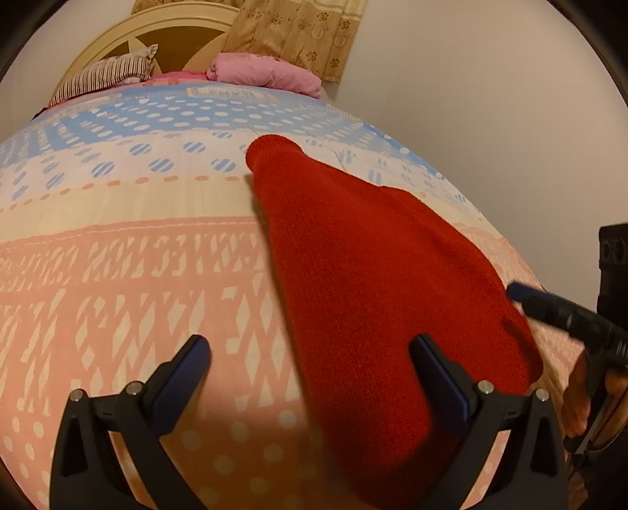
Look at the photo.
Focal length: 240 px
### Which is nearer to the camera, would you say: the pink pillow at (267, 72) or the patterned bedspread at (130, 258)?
the patterned bedspread

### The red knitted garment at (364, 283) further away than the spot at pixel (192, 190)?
no

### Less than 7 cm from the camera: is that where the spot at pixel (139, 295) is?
no

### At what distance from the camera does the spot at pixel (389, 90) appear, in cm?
147.0 cm

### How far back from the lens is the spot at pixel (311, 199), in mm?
154 mm

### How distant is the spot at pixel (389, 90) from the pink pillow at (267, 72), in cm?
119.3 cm

